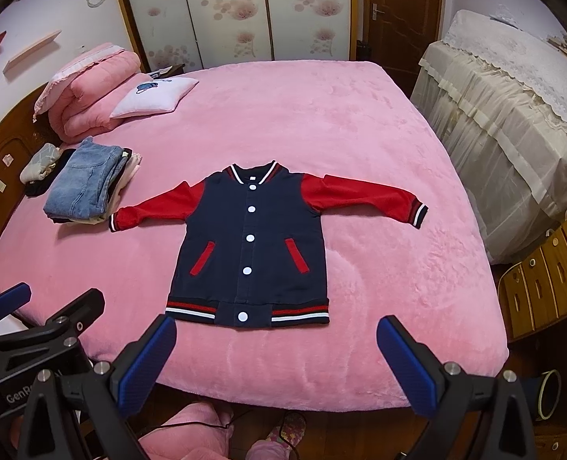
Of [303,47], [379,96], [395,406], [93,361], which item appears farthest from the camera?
[303,47]

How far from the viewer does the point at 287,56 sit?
1.80 meters

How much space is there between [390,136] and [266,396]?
790 millimetres

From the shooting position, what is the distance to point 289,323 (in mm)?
394

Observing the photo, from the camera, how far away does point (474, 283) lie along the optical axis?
40.3 centimetres

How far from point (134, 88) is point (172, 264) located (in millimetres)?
1182

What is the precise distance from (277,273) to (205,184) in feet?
1.05

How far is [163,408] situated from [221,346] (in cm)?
80.3

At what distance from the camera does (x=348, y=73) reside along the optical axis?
109.3 centimetres

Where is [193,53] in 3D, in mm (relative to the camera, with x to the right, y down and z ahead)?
(-848, -1737, 1770)

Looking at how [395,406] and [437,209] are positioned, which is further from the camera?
[437,209]

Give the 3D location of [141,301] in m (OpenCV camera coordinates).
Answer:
(-0.309, 0.152, 0.443)

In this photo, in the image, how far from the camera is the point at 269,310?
40.8 cm

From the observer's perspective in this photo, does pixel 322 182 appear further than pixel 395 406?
Yes

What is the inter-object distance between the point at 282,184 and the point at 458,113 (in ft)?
4.13

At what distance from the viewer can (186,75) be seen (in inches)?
53.40

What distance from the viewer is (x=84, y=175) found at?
0.57 metres

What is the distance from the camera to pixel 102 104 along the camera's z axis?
922 millimetres

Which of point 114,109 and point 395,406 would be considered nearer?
point 395,406

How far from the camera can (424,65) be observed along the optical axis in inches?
52.36

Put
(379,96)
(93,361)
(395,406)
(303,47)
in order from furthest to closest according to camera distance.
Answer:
(303,47)
(379,96)
(93,361)
(395,406)

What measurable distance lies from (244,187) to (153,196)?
0.27 m

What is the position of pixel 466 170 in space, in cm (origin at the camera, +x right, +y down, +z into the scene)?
(100.2, -34.6, 102.0)
